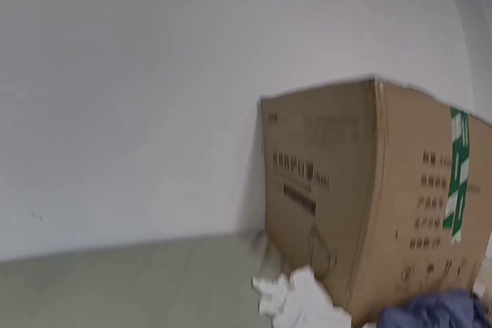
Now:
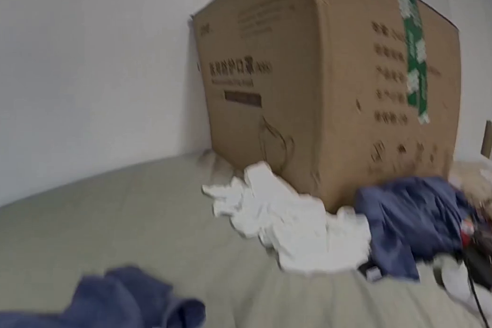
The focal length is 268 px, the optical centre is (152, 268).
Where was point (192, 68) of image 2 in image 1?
[256, 151]
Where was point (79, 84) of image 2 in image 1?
[151, 153]
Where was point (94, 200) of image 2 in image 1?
[154, 272]
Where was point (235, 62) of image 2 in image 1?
[297, 163]
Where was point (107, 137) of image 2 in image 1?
[170, 207]
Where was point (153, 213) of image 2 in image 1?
[206, 300]
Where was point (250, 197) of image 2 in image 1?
[292, 301]
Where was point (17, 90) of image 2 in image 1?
[92, 149]
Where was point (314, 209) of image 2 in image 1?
[342, 324]
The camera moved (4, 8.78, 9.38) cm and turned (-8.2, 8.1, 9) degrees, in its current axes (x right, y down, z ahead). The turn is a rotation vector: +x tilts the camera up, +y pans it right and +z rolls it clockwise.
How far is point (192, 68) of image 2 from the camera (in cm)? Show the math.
Match in image 1: (256, 151)
Lens distortion: too large to triangulate
Depth ≈ 73.0 cm
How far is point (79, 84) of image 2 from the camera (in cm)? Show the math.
Match in image 1: (151, 153)
Lens distortion: too large to triangulate
Depth ≈ 71.9 cm
